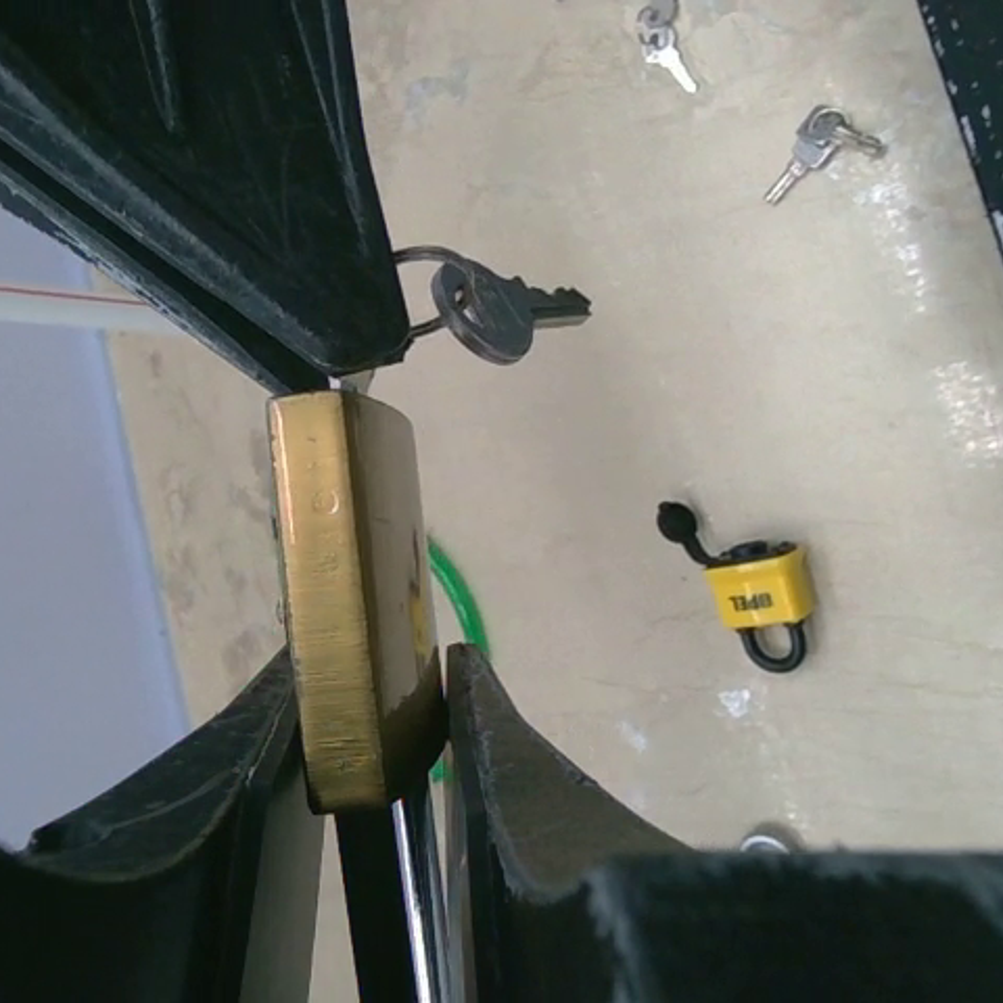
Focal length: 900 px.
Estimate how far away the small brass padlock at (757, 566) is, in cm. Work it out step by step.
Real size ≈ 4.7 cm
Edges: (712, 597), (790, 544)
Size in pixels = √((790 - 712)² + (597 - 544)²) = 94 px
Depth = focal length × real size / size in pixels = 900 × 4.7 / 94 = 45.0 cm
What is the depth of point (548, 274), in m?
0.54
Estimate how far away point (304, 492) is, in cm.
9.5
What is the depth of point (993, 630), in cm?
41.0
